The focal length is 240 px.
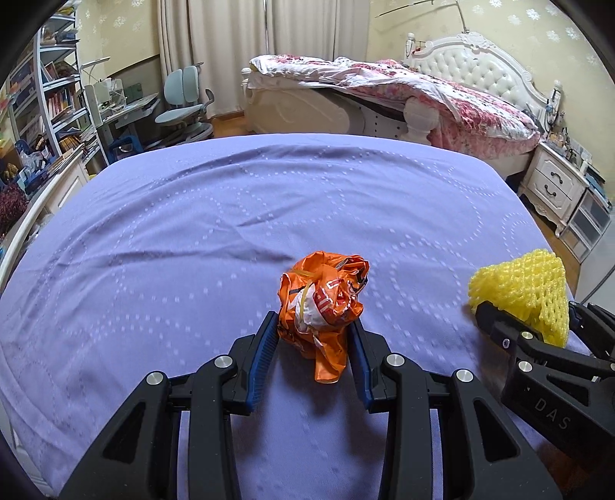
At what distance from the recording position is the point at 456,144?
1.981ft

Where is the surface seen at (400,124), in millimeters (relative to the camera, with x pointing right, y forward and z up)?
(264, 567, 390)

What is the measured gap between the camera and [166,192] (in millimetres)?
225

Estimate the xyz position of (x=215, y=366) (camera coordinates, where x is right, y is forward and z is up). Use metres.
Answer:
(-0.032, 0.071, -0.037)

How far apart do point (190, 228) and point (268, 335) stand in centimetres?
13.8

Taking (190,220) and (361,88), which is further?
(361,88)

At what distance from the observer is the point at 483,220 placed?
190 millimetres

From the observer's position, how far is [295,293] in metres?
0.102

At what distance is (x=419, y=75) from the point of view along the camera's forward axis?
137.3 centimetres

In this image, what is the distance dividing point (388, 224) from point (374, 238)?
0.073 ft

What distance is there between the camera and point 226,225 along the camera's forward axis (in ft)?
0.619

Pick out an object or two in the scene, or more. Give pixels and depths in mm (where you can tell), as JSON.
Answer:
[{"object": "purple bedsheet", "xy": [231, 215], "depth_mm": 196}, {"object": "bookshelf", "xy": [50, 89]}, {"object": "desk chair", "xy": [188, 100], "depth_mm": 1632}, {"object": "yellow foam net", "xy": [523, 289]}, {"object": "floral quilt", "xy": [423, 89], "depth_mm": 373}, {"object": "crumpled orange wrapper", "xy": [323, 300], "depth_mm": 91}]

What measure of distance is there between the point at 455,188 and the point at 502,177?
1.362m

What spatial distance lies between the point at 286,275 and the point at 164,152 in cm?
38.1

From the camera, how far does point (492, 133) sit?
23.86 inches

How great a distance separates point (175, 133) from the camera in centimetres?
183.5

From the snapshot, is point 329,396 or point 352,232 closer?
point 329,396

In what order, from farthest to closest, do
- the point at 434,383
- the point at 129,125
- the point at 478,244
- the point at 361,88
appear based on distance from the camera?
1. the point at 129,125
2. the point at 361,88
3. the point at 478,244
4. the point at 434,383
